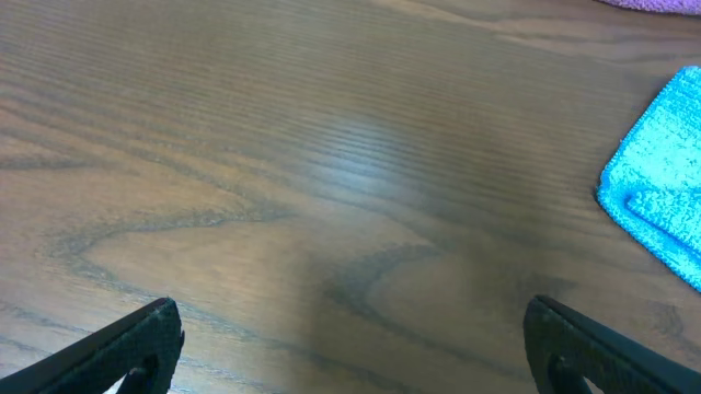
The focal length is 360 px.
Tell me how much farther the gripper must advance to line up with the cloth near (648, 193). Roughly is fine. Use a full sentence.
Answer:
Along where the gripper points, the separation between its tips and the cloth near (648, 193) is 0.12 m.
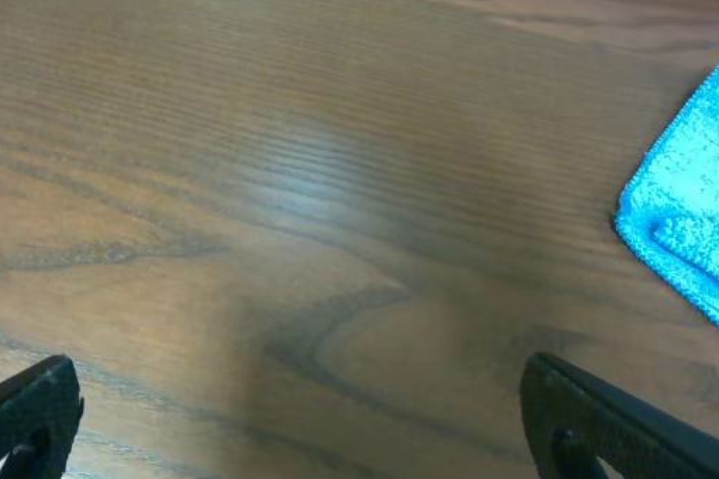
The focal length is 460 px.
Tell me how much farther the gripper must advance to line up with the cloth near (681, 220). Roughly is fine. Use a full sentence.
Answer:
Along where the gripper points, the separation between its tips and the cloth near (681, 220) is 0.12 m.
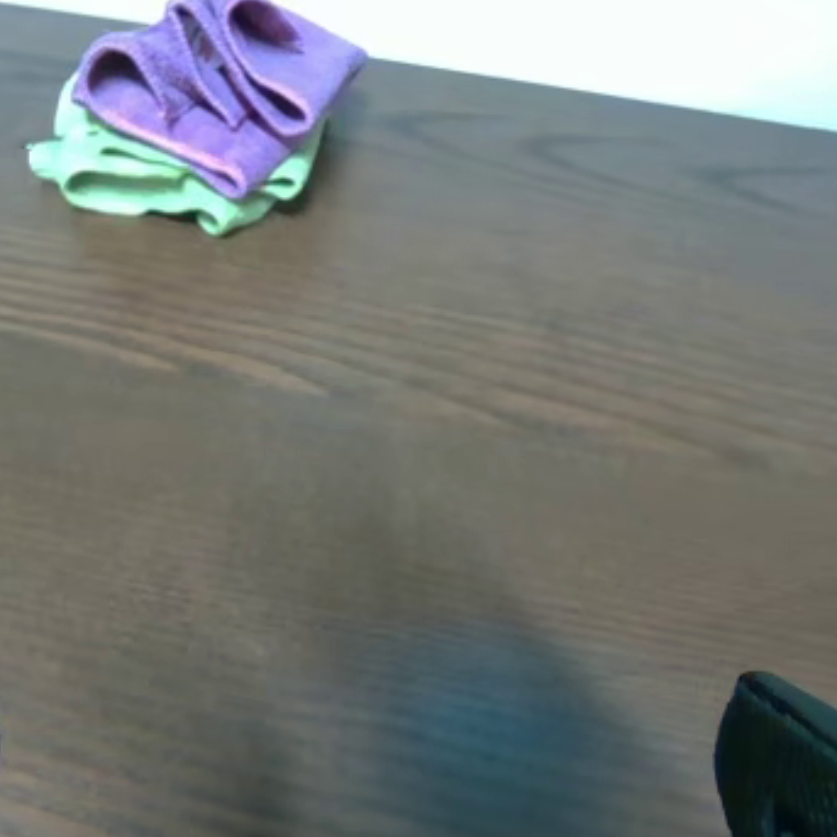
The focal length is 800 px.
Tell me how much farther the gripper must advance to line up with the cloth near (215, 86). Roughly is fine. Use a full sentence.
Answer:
Along where the gripper points, the separation between its tips and the cloth near (215, 86) is 0.34 m.
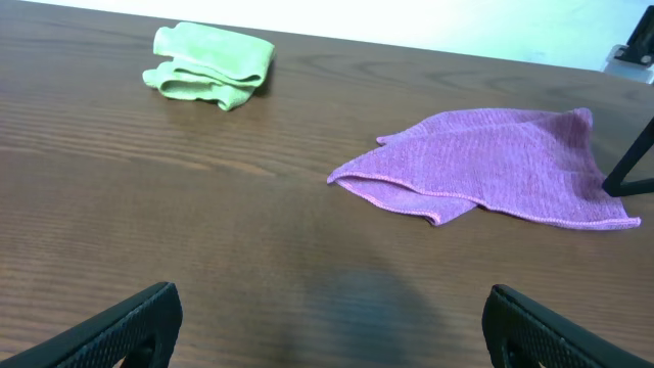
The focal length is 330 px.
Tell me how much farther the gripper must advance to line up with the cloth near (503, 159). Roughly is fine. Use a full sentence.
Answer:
Along where the gripper points, the separation between its tips and the cloth near (503, 159) is 0.28 m.
